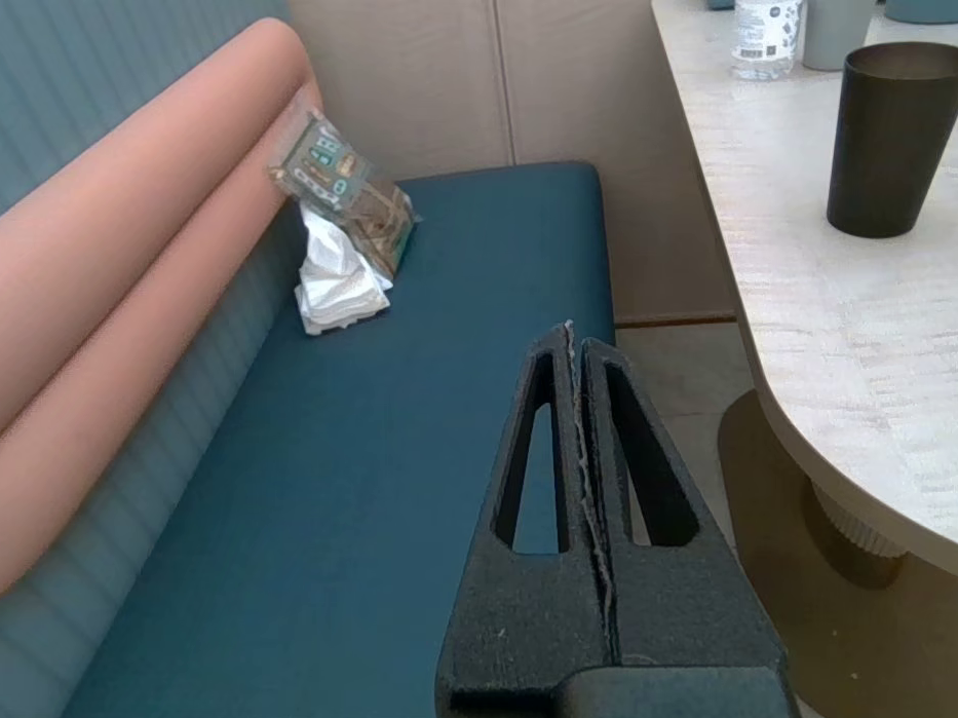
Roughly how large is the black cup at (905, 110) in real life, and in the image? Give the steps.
Actual size: about 12.8 cm
Edges: (889, 237), (914, 42)
Size in pixels = sqrt((914 - 889)^2 + (237 - 42)^2) = 197 px
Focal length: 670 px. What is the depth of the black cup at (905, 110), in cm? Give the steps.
Distance = focal length * actual size / size in pixels = 670 * 12.8 / 197 = 43.5 cm
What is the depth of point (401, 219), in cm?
112.2
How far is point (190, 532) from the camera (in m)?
0.734
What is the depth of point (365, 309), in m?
0.990
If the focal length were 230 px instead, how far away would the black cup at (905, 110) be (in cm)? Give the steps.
Distance = focal length * actual size / size in pixels = 230 * 12.8 / 197 = 14.9 cm
